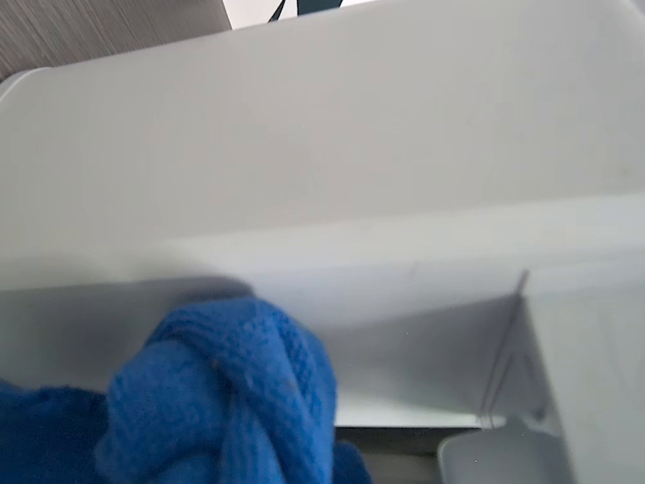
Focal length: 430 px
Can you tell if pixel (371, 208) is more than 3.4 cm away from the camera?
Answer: yep
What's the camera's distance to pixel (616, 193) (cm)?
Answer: 7.8
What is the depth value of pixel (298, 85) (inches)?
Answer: 4.3
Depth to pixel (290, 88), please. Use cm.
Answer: 10.8
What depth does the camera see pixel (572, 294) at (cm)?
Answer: 8.6
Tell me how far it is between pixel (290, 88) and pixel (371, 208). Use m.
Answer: 0.044
